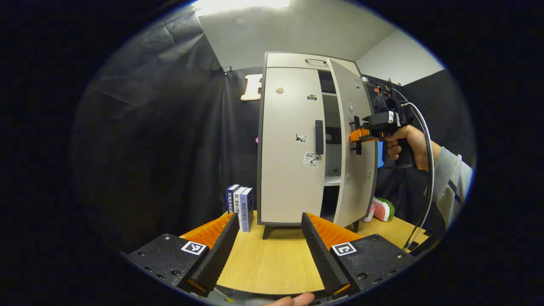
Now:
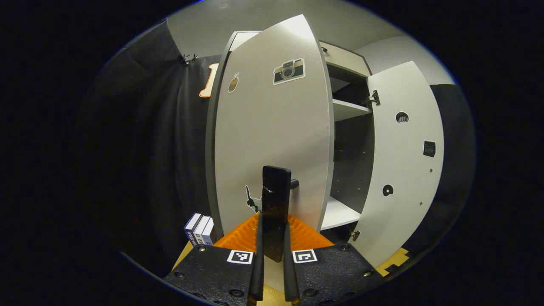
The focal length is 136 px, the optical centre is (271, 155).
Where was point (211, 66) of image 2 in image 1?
[246, 77]
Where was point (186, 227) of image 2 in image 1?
[229, 189]
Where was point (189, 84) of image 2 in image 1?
[230, 90]
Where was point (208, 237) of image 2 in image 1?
[246, 196]
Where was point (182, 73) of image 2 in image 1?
[224, 81]
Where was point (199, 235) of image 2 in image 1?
[238, 195]
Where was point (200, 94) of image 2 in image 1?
[241, 98]
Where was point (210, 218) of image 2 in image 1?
[247, 188]
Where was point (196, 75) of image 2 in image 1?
[235, 83]
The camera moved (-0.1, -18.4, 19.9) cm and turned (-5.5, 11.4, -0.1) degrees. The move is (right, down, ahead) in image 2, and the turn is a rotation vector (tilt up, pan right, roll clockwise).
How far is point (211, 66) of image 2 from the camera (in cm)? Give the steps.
In image 1: (246, 77)
Lens distortion: too large to triangulate
Depth ≈ 61.9 cm
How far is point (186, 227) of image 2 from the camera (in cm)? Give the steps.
In image 1: (229, 189)
Lens distortion: too large to triangulate
Depth ≈ 37.9 cm
